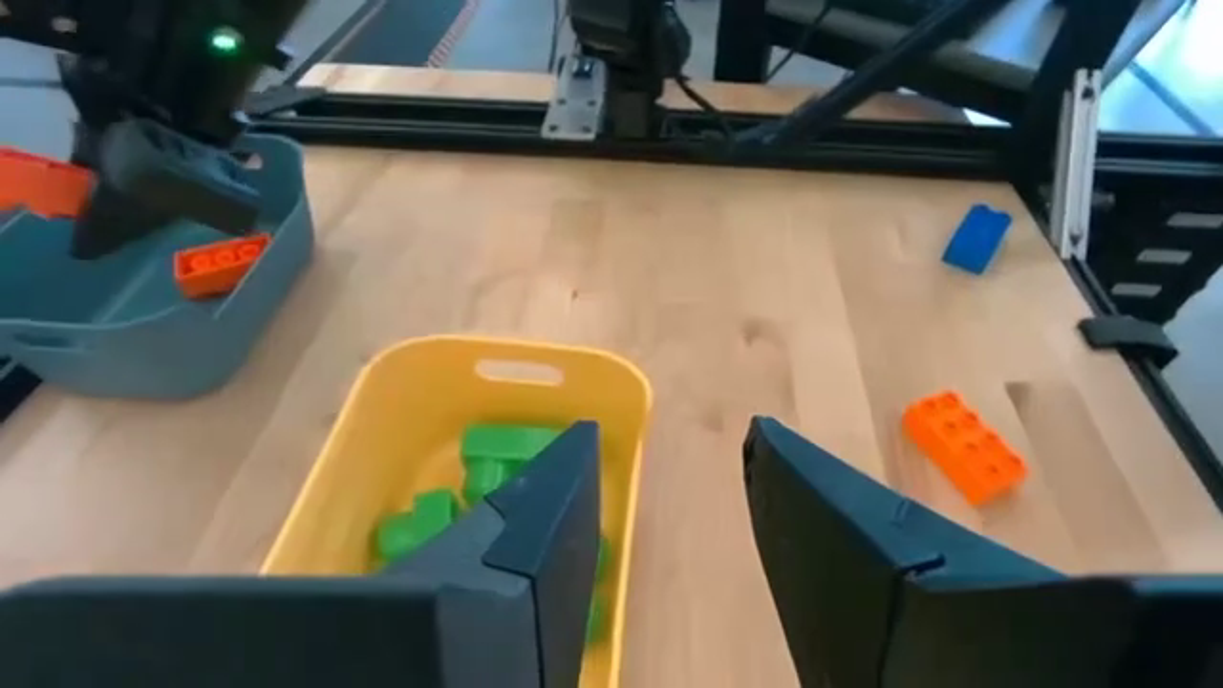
If the camera's near clipping plane were pushed steadily outward, which of the green block seen at 413,526 or the blue block seen at 975,241 would get clipped first?
Options: the blue block | the green block
Answer: the green block
If a divider were set up midway between the green block seen at 413,526 and the orange block seen at 958,440, which compartment would the orange block seen at 958,440 end up in, from the camera's view: left or right?
Options: right | left
Answer: right
To crop the blue block seen at 975,241 out of this picture while leaving the green block seen at 413,526 in, which edge, left or right, should the crop come from?
Options: right | left
Answer: right
Does the blue block seen at 975,241 fail to be farther from the lens than the green block seen at 413,526?
Options: no | yes
Answer: no
